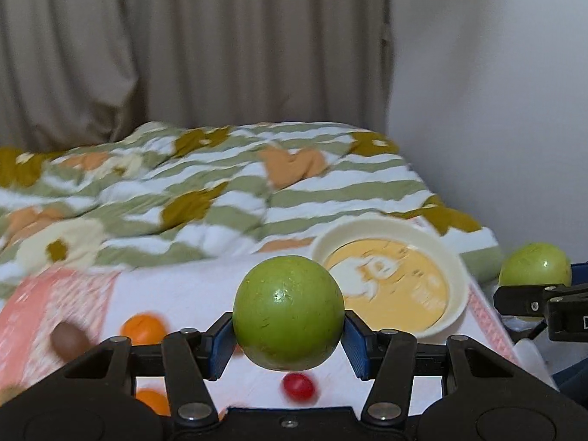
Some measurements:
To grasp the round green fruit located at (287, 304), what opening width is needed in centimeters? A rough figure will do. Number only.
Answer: 5
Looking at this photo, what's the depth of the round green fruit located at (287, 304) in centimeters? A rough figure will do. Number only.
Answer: 12
